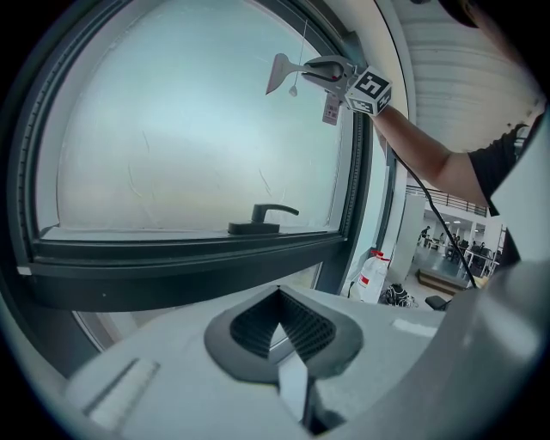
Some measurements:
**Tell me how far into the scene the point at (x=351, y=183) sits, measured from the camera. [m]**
0.482

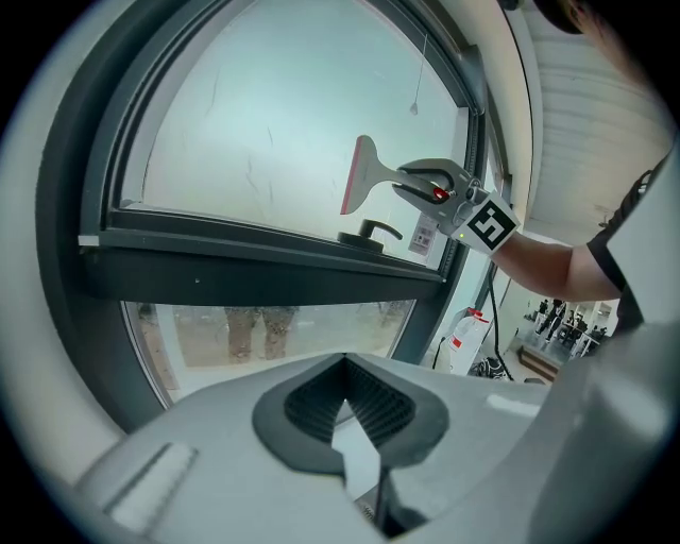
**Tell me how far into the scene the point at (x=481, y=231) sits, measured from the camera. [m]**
0.178

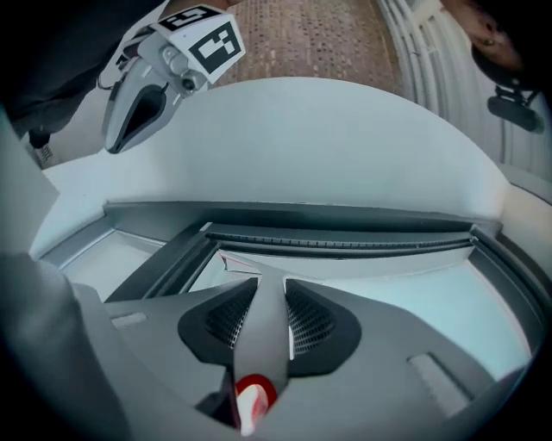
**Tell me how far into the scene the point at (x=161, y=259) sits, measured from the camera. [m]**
0.163

